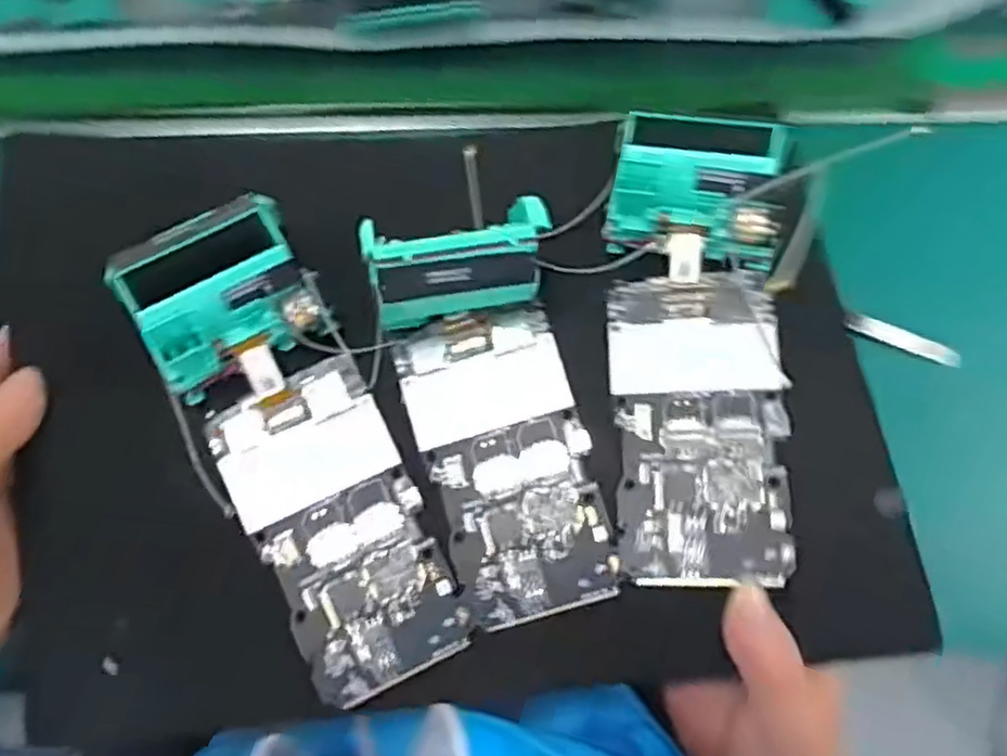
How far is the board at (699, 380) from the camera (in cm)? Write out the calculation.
Edge pixels: (693, 117), (702, 589)
True size ~ 18.9 cm
Apparent size = sqrt((702 - 693)**2 + (589 - 117)**2) = 472 px
Focal length ~ 760 px
Depth = focal length * true size / apparent size = 760 * 18.9 / 472 = 30.4 cm
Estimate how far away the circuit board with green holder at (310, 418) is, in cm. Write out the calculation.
Edge pixels: (177, 225), (403, 683)
True size ~ 20.3 cm
Apparent size = sqrt((403 - 177)**2 + (683 - 225)**2) = 511 px
Depth = focal length * true size / apparent size = 760 * 20.3 / 511 = 30.2 cm
